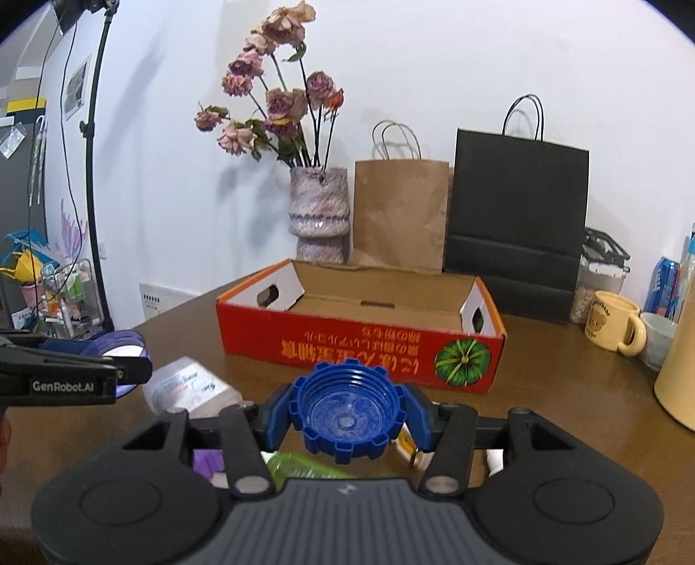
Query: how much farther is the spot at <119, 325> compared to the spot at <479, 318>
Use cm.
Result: ~98cm.
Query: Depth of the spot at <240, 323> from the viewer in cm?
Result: ~37cm.
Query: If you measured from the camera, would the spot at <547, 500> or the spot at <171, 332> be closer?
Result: The spot at <547, 500>.
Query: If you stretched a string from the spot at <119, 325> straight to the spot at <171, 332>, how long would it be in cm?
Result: ~134cm.
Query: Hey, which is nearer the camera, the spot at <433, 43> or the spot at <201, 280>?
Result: The spot at <433, 43>.
